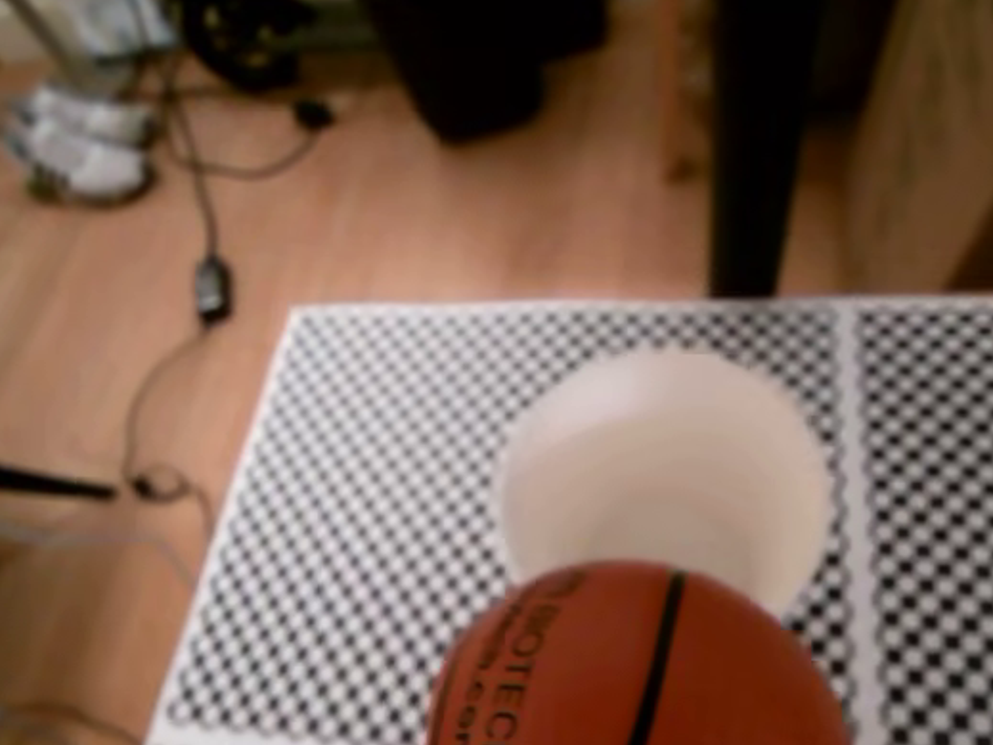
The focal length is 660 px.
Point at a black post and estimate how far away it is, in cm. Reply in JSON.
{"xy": [768, 25], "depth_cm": 20.7}
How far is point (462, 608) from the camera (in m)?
0.272
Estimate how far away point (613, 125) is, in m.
1.080
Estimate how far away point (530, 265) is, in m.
0.999
